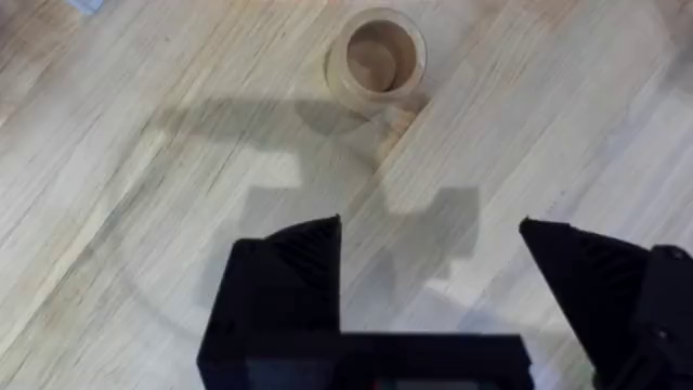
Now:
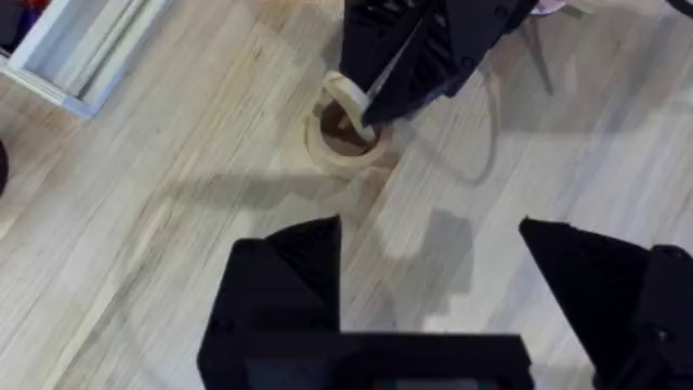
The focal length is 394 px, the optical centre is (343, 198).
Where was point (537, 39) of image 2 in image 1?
out of view
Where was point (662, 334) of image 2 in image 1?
on the gripper
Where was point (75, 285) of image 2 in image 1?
[70, 197]
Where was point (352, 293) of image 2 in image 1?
[358, 238]
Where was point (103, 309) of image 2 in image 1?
[99, 225]
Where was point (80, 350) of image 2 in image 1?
[75, 263]
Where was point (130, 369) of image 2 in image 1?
[125, 288]
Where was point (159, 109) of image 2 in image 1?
[169, 14]
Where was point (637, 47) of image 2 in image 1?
out of view
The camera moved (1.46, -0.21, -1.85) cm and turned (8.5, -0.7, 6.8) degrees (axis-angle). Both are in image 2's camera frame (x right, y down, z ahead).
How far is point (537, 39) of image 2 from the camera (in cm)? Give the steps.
Match in image 1: out of view, so can't triangulate
Depth ≈ 35.5 cm
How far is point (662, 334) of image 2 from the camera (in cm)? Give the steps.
Match in image 1: it moves with the camera, so can't triangulate
Depth ≈ 9.7 cm
